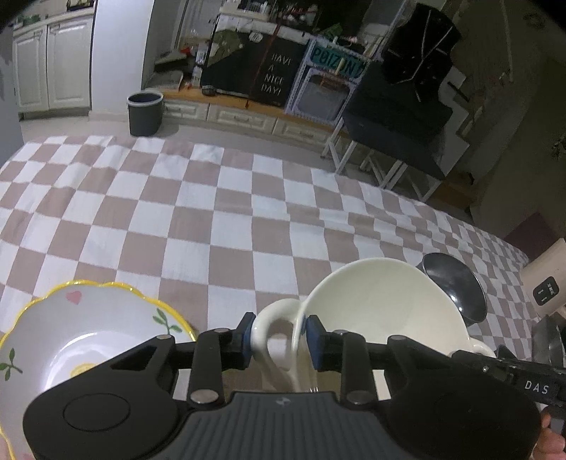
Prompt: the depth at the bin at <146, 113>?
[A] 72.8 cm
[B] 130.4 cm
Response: [B] 130.4 cm

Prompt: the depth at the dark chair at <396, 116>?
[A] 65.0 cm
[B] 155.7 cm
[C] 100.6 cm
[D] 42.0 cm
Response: [B] 155.7 cm

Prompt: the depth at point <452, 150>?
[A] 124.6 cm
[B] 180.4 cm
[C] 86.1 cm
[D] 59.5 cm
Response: [B] 180.4 cm

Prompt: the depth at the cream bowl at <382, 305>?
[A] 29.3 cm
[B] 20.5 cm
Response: [B] 20.5 cm

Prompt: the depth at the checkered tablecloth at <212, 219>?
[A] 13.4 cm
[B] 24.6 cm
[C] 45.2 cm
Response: [B] 24.6 cm

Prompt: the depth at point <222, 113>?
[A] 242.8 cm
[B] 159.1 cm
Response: [B] 159.1 cm

